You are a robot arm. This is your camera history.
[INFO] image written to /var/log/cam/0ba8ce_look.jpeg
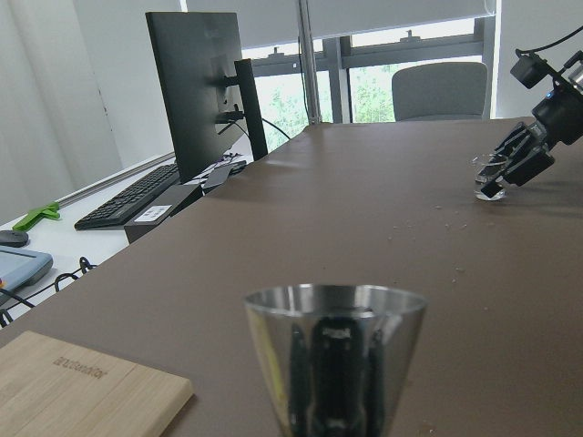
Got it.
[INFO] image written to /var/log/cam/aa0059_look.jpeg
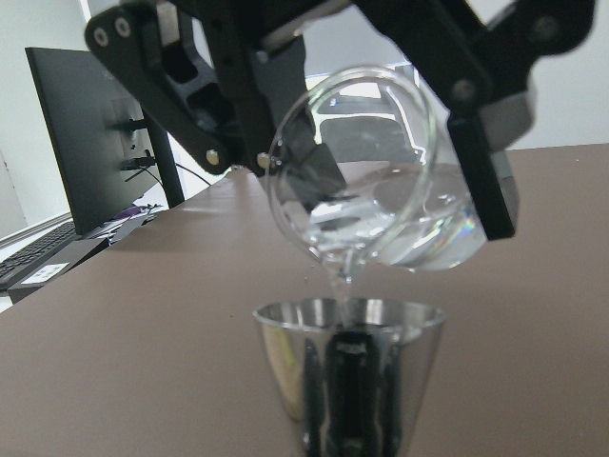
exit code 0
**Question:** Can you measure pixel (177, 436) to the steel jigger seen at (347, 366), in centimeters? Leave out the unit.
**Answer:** 28.5

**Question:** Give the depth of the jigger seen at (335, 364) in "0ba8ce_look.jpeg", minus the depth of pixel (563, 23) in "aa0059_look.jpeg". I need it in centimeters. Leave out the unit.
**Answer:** 3.5

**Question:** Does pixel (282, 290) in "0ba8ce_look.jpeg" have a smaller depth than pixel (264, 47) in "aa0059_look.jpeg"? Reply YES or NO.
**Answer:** NO

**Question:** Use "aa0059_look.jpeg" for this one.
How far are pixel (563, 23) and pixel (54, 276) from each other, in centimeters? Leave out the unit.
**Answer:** 87.7

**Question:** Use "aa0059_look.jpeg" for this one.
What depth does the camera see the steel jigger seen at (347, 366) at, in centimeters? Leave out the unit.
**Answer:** 11.6

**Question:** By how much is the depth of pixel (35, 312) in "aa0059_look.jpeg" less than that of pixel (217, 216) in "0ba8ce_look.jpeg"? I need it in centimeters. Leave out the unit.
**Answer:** 17.3

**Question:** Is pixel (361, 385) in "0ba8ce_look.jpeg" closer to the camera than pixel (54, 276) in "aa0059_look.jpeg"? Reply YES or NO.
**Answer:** YES

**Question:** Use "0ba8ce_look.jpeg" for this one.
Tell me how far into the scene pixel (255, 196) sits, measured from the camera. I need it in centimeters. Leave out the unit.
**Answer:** 82.8

